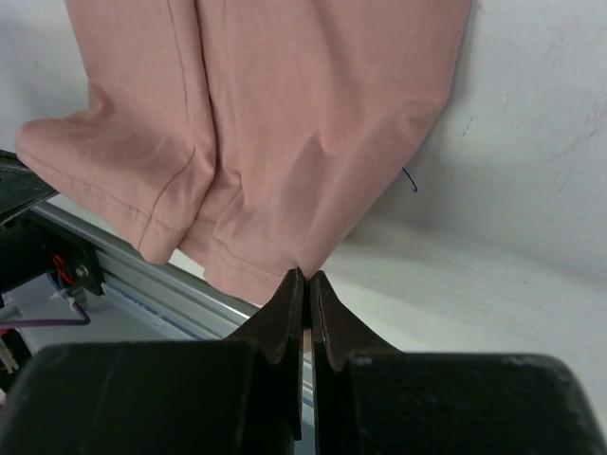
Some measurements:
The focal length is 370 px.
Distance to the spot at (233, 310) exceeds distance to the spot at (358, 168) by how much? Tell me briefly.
Around 0.141m deeper.

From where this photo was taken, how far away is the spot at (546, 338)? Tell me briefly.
0.170m or so.

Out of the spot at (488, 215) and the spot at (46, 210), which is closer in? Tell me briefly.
The spot at (488, 215) is the nearer one.

